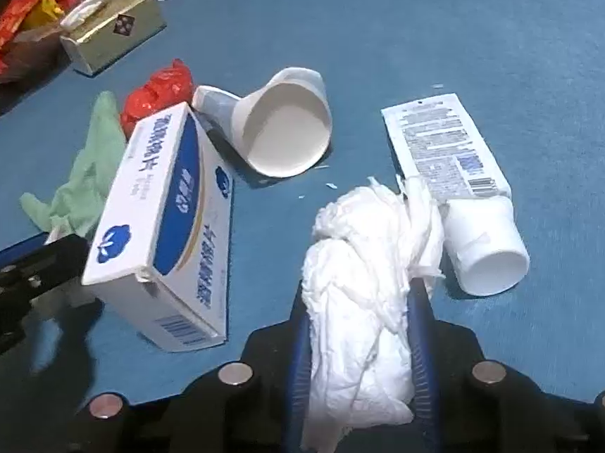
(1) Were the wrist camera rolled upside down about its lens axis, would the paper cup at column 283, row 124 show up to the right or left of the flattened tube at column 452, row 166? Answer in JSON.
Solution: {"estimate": "right"}
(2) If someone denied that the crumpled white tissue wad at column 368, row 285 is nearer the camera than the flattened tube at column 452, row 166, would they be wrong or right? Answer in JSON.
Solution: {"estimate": "wrong"}
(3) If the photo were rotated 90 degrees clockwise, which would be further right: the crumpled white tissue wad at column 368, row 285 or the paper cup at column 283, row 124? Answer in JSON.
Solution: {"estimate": "the paper cup"}
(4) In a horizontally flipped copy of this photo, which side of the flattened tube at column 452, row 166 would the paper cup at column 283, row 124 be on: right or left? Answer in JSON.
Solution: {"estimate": "right"}
